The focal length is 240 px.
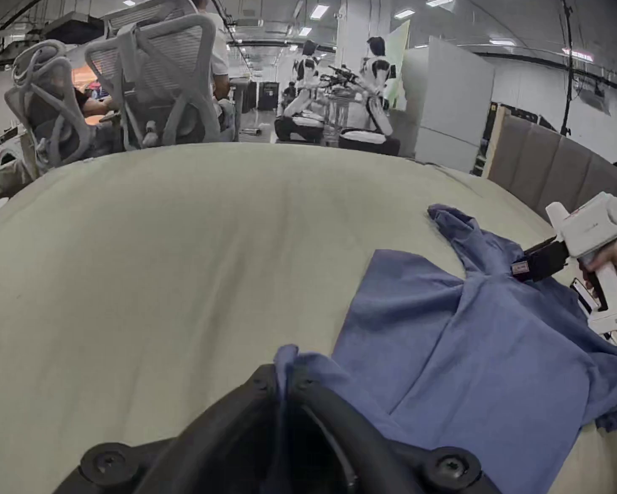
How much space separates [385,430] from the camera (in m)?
0.108

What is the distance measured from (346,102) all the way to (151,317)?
3679mm

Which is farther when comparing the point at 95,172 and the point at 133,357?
the point at 95,172

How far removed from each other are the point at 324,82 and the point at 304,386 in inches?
138.74

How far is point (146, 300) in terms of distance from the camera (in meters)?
0.172

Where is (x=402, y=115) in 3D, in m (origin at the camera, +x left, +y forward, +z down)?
(-1.332, 2.894, -1.826)

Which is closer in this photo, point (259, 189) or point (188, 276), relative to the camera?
point (188, 276)

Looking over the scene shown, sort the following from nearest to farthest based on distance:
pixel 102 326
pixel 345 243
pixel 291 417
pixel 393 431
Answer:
1. pixel 291 417
2. pixel 393 431
3. pixel 102 326
4. pixel 345 243

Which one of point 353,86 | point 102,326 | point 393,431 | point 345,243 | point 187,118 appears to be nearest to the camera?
point 393,431

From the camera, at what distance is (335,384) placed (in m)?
0.127

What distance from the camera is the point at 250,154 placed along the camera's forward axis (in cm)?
59.8

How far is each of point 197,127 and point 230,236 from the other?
2.513 feet

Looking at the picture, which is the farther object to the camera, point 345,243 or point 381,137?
point 381,137

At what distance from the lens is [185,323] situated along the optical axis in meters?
0.162

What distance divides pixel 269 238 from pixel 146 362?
0.185 metres

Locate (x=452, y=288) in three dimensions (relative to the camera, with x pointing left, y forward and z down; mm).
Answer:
(-149, 218, 40)

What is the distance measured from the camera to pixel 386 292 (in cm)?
21.1

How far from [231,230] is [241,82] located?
1.013 m

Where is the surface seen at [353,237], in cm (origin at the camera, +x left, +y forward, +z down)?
(-5.6, 29.8, -1.2)

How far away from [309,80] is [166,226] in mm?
3334

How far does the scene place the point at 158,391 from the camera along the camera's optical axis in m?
0.113

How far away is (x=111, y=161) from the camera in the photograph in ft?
1.788

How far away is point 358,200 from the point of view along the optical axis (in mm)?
405
